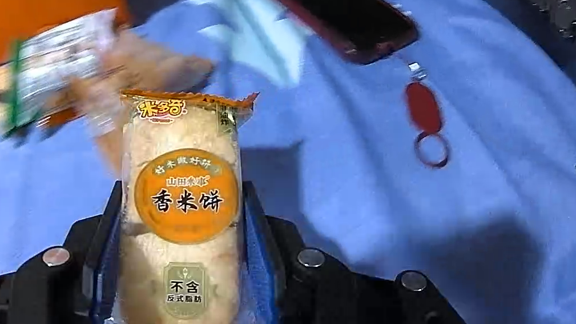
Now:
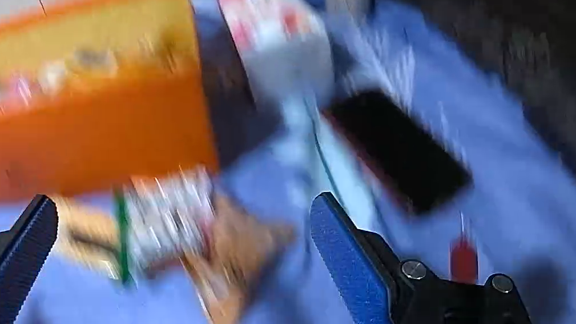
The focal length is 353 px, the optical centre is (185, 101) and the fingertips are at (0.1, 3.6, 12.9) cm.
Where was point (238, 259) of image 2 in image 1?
[137, 74]
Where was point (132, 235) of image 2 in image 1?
[23, 73]
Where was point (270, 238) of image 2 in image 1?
[177, 58]
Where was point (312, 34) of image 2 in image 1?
out of view
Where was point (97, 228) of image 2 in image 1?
out of view
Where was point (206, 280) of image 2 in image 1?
[98, 101]
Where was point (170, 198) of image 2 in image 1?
[67, 35]
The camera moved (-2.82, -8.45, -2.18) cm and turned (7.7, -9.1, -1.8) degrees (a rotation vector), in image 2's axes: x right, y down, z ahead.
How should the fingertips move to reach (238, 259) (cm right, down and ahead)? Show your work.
Same point in image 1: (137, 74)
Lens distortion: too large to triangulate
Depth: about 19.6 cm
Right of the camera: about 3.2 cm
Down from the camera: about 9.5 cm
From the fingertips = (right, down, depth) - fingertips = (3.2, 9.5, 19.6) - (0.1, 3.6, 12.9) = (3.1, 5.9, 6.7) cm
Would the fingertips close on that exact spot? no
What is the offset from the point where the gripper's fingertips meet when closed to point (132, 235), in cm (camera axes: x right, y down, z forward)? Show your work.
Same point in image 1: (23, 73)
Lens distortion: too large to triangulate
Depth: about 23.4 cm
Right of the camera: about -3.7 cm
Down from the camera: about 9.4 cm
From the fingertips = (right, down, depth) - fingertips = (-3.7, 9.4, 23.4) - (0.1, 3.6, 12.9) = (-3.8, 5.8, 10.5) cm
Would the fingertips close on that exact spot? no
